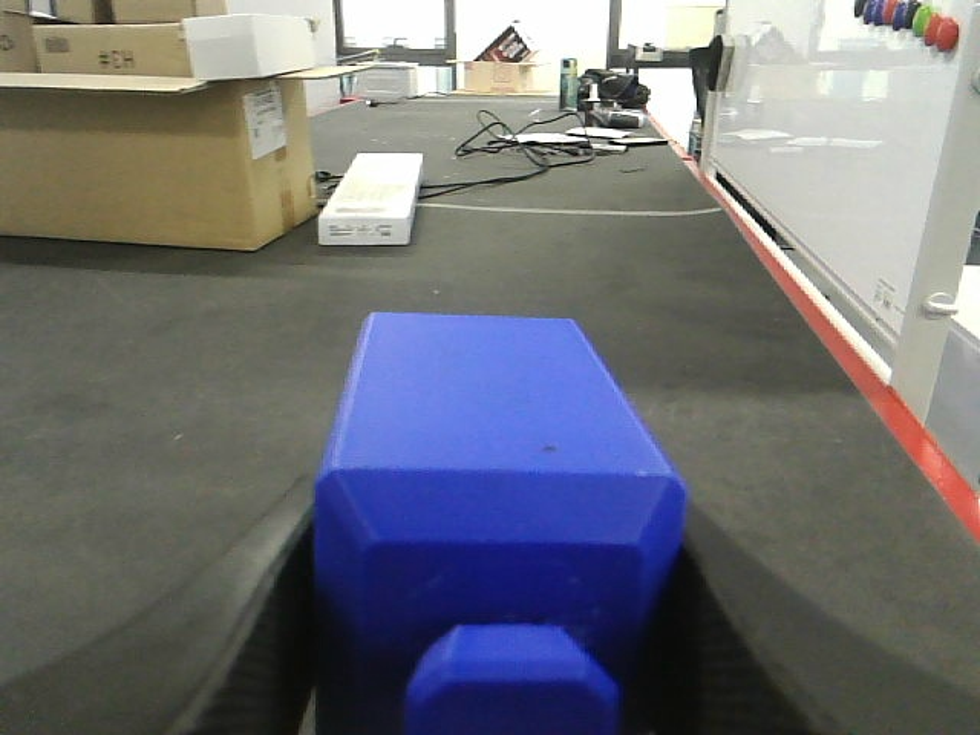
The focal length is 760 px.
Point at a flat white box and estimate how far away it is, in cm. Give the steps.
Location: (372, 198)
Endpoints: (328, 199), (417, 199)
Apparent size = 417 - 328 = 89 px
Actual size ≈ 14.9 cm
Distance from the camera = focal length · actual size / apparent size = 760 · 14.9 / 89 = 127.2 cm
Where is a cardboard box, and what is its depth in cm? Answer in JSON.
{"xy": [138, 160], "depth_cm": 110.8}
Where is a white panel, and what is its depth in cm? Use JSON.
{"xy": [813, 169], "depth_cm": 107.8}
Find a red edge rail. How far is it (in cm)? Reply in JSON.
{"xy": [878, 392], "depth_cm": 73.1}
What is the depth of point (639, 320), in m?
0.90
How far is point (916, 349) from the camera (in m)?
0.72
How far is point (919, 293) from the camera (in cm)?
70.6
